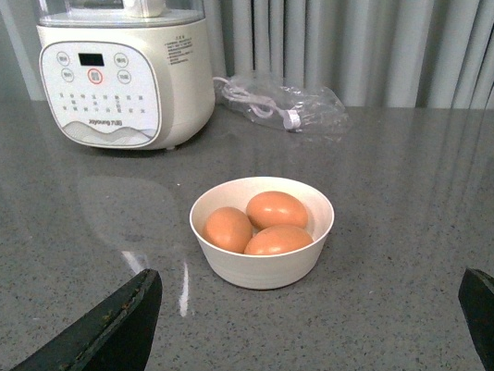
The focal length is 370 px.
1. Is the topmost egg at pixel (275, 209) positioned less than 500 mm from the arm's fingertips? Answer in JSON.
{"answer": true}
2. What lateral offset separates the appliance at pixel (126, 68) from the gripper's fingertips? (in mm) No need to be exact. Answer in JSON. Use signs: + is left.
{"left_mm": 183}
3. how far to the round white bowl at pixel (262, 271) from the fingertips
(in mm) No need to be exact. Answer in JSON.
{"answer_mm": 175}
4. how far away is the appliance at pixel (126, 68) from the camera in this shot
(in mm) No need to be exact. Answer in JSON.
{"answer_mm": 432}
